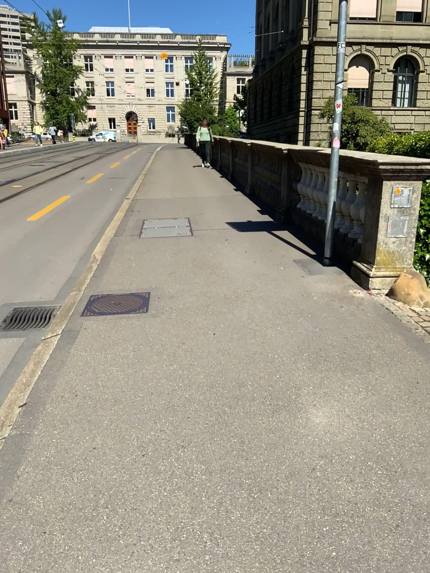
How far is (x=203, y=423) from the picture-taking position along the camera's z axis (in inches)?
90.2

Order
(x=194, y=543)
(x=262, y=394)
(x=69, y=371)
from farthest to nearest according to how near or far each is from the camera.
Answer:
(x=69, y=371) > (x=262, y=394) > (x=194, y=543)

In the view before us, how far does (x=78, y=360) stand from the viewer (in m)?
2.94

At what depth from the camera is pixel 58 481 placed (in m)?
1.94

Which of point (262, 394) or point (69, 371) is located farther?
point (69, 371)

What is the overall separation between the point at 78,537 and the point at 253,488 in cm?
66

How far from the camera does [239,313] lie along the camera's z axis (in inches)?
143

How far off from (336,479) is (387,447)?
34 cm

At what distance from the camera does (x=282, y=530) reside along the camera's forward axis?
1.67 m

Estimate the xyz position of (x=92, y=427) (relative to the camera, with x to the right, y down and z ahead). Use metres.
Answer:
(-0.59, 0.68, 2.28)

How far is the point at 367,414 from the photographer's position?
2.33 meters

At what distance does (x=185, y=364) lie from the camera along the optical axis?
2.85 m

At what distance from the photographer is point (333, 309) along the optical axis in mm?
3699

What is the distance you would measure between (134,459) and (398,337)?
77.2 inches

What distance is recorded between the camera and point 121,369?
2.82 metres

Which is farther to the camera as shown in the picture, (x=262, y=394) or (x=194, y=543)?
(x=262, y=394)

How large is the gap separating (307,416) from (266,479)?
0.49m

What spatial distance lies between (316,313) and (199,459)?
1854 mm

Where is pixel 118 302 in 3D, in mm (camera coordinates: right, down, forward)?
(-783, 140, 3846)

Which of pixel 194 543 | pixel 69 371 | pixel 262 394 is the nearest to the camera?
pixel 194 543

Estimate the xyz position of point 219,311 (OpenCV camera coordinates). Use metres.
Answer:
(0.03, 0.20, 3.69)

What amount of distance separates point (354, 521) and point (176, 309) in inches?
90.1

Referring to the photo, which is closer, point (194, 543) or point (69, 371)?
point (194, 543)
